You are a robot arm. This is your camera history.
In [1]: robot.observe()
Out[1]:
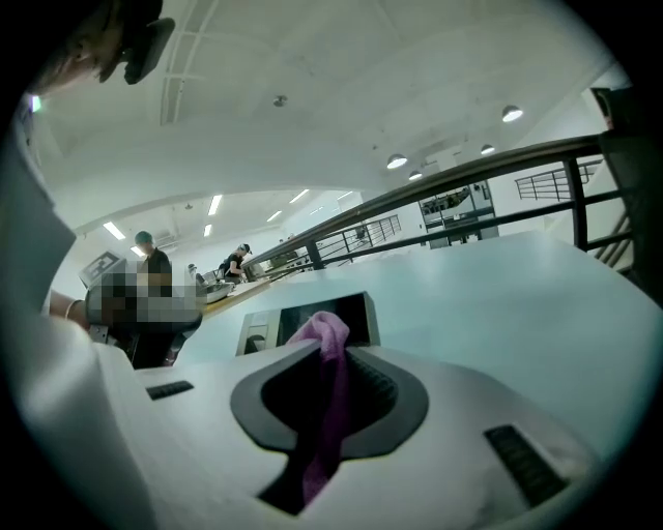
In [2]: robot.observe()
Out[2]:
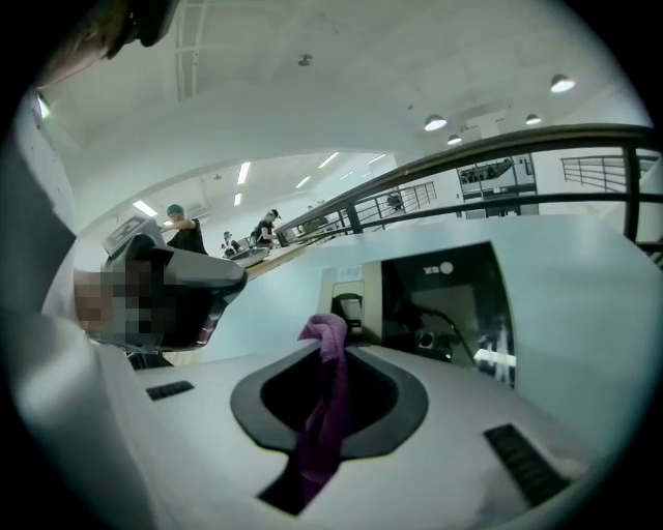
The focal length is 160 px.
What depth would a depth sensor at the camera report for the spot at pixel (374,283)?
13 centimeters

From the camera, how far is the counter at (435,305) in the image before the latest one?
23 centimeters

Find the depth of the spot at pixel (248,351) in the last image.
23 centimeters

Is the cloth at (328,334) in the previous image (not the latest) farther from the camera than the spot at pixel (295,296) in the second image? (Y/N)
N

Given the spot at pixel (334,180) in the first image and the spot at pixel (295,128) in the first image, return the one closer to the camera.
the spot at pixel (295,128) in the first image

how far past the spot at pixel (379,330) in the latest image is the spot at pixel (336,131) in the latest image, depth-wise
245 centimeters

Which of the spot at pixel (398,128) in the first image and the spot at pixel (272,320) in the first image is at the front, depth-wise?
the spot at pixel (272,320) in the first image

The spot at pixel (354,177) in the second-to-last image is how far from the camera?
424 centimeters

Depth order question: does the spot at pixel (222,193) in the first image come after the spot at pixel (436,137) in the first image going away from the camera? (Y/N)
N

